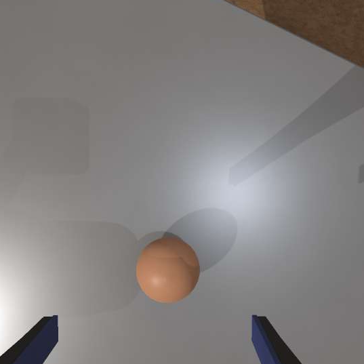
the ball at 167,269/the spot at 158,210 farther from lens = spot at 158,210
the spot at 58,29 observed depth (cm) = 21.9
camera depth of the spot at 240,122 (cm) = 22.5
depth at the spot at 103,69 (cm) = 22.0
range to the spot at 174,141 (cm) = 22.4
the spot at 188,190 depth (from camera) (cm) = 22.5
